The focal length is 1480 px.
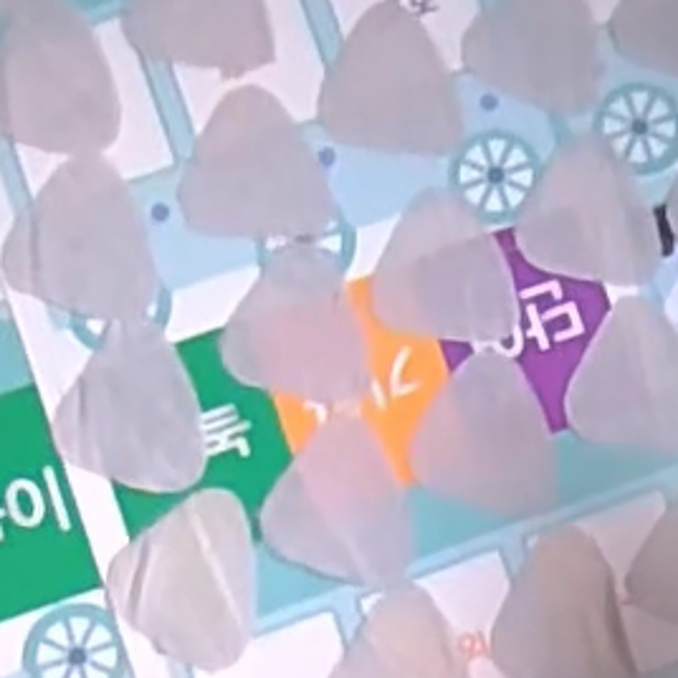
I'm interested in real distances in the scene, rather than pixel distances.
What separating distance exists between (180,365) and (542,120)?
0.581ft

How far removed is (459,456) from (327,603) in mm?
78

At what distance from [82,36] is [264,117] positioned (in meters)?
0.081

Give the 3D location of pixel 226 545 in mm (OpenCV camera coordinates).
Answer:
(-44, 81, 590)

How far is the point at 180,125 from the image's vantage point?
24.04 inches

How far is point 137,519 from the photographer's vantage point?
60.0 cm

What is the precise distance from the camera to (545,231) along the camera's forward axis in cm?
60.0

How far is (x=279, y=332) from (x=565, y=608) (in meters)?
0.158

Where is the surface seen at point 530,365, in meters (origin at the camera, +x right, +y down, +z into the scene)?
(0.077, 0.011, 0.593)

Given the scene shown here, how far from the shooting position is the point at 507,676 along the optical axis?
0.577 meters

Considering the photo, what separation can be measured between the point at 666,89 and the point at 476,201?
9.2cm

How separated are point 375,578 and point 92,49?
243 millimetres

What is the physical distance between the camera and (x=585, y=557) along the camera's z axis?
58.4 centimetres

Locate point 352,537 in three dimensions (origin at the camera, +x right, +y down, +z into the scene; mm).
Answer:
(6, 79, 588)

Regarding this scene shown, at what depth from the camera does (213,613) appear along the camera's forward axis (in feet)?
1.929

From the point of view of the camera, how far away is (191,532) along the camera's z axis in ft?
1.949

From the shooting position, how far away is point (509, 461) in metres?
0.589

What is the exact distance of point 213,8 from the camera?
61.3cm
